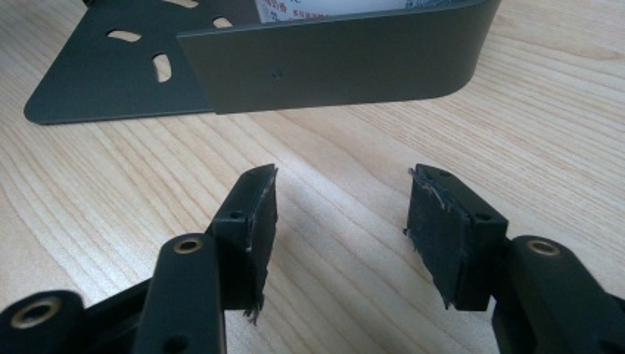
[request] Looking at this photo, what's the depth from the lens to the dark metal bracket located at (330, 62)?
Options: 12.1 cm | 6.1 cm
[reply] 12.1 cm
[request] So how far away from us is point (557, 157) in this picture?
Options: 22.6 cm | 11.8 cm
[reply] 11.8 cm
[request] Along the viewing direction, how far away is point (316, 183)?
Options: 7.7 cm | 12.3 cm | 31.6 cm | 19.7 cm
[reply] 12.3 cm
